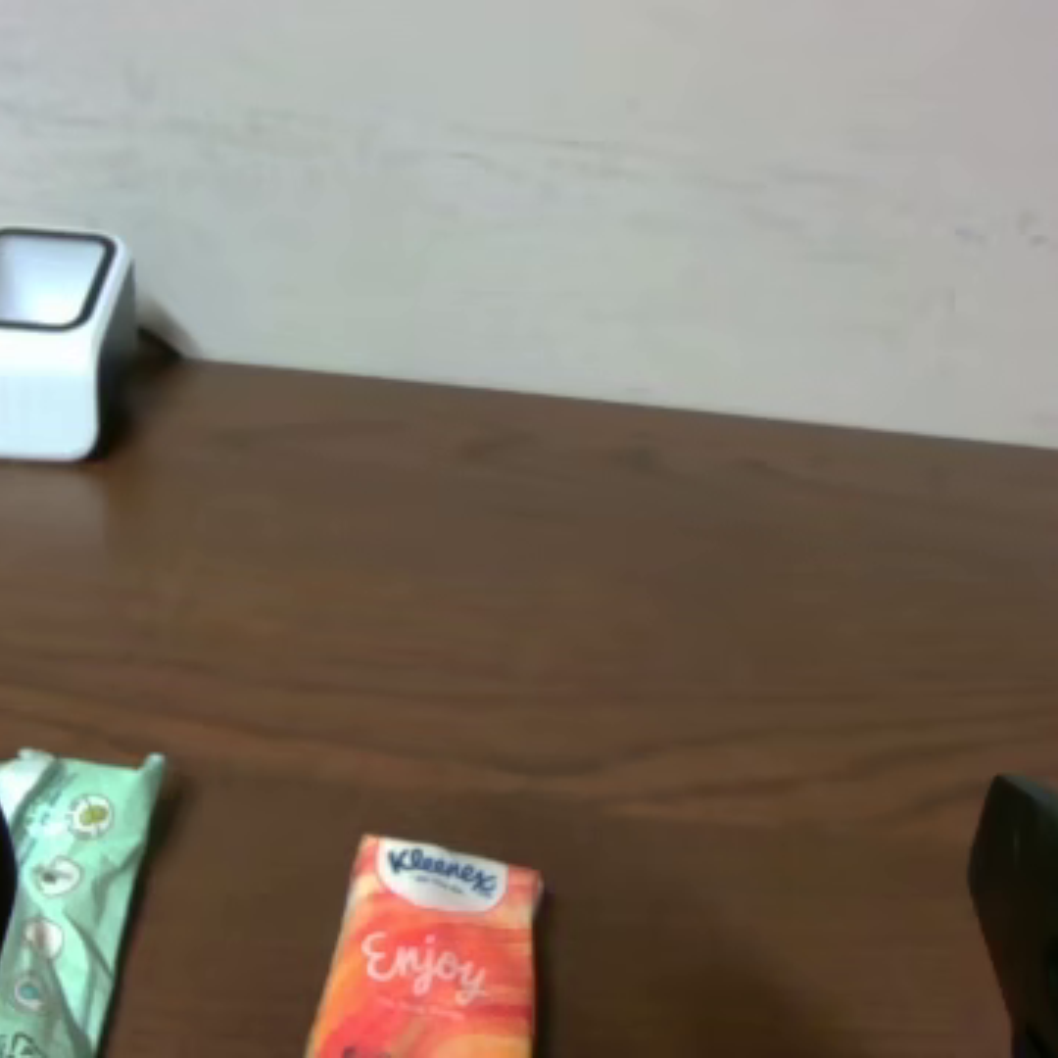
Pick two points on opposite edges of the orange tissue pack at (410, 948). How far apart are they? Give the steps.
Real size ≈ 4.8 cm
Opposite edges: (337, 946), (537, 953)
Size in pixels = √((537 - 337)² + (953 - 946)²) = 200 px
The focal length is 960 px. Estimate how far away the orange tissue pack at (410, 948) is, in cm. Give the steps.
Distance = focal length · real size / size in pixels = 960 · 4.8 / 200 = 23.0 cm
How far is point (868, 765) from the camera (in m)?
0.347
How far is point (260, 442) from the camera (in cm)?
51.9
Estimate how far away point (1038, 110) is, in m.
0.517
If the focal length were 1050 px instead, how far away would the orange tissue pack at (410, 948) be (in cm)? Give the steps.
Distance = focal length · real size / size in pixels = 1050 · 4.8 / 200 = 25.2 cm
